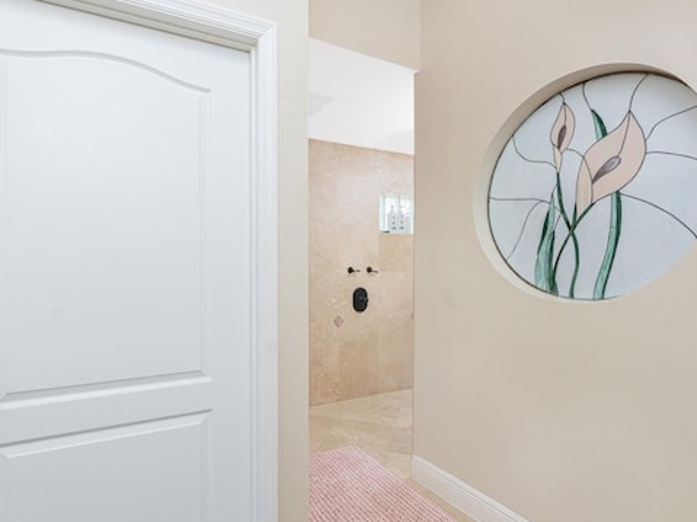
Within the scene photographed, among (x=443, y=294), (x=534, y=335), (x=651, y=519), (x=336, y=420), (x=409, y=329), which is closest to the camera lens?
(x=651, y=519)

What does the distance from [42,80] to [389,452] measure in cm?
263

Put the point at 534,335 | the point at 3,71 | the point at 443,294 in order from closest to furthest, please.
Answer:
the point at 3,71
the point at 534,335
the point at 443,294

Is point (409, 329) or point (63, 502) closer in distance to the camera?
point (63, 502)

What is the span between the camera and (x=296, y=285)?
146cm

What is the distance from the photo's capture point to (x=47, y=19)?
111 cm

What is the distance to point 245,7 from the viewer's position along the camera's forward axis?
1368 millimetres

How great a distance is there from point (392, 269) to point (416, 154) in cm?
186

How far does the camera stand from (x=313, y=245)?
3570mm

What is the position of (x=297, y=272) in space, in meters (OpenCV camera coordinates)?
(-0.19, 0.04, 1.47)

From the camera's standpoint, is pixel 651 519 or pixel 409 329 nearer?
pixel 651 519

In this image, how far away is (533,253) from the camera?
1.91m

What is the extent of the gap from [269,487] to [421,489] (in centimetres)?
119

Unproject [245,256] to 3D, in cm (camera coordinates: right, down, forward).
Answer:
(-37, -1, 140)

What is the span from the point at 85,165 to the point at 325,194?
8.40ft

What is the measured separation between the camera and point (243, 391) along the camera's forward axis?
1398mm

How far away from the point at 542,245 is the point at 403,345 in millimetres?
2486

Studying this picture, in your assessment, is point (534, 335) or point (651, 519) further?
point (534, 335)

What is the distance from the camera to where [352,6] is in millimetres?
2168

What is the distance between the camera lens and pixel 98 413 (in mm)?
1153

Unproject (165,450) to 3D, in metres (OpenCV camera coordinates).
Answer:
(-0.60, 0.61, 1.26)

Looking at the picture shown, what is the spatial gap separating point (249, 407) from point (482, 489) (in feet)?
4.21

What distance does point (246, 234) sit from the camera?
1.40 metres
